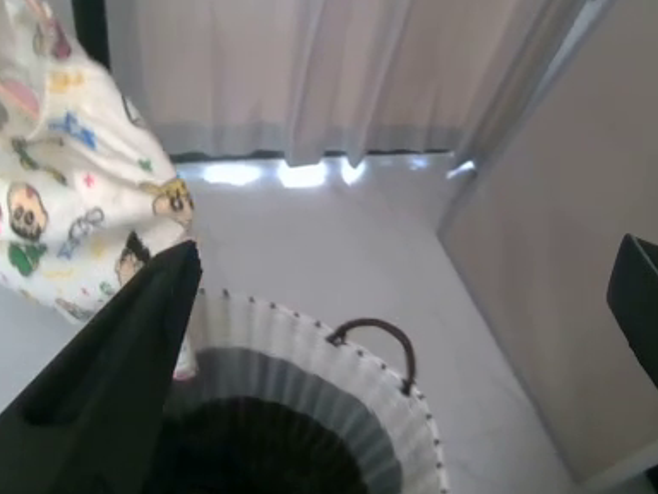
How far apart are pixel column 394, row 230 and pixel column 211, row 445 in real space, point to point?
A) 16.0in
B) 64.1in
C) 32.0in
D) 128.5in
C) 32.0in
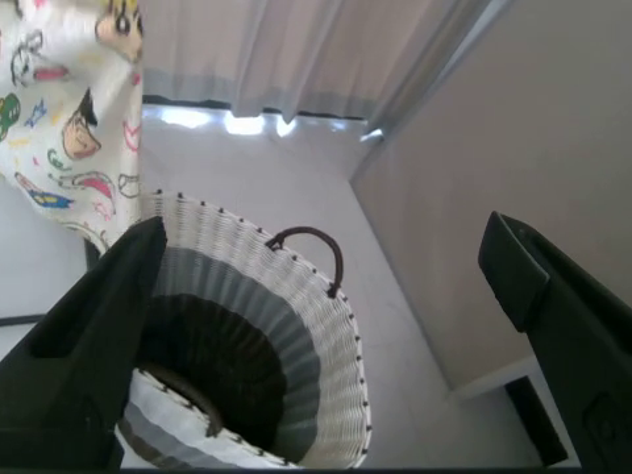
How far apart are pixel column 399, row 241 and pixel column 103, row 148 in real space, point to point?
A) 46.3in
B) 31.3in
A) 46.3in
